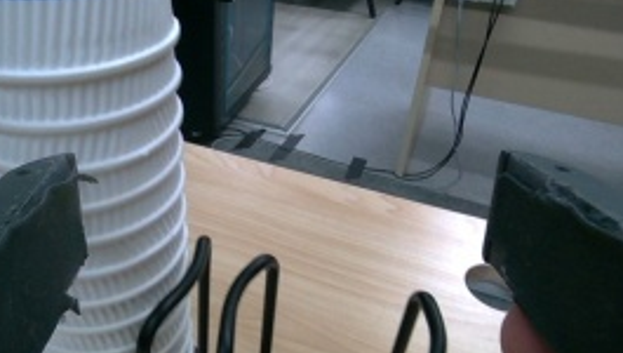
### Does point (x=245, y=22) appear deeper in the image than point (x=323, y=295)?
Yes

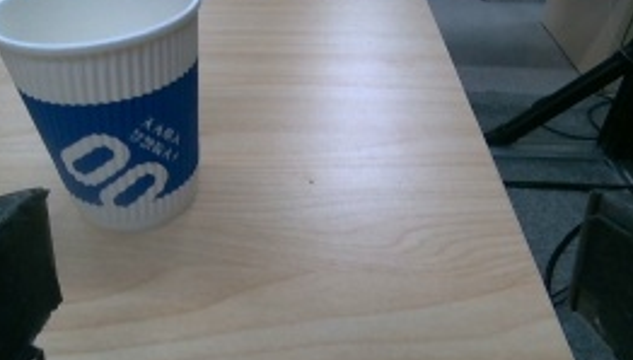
### Does point (x=189, y=308) appear deeper in the image than point (x=513, y=30)?
No

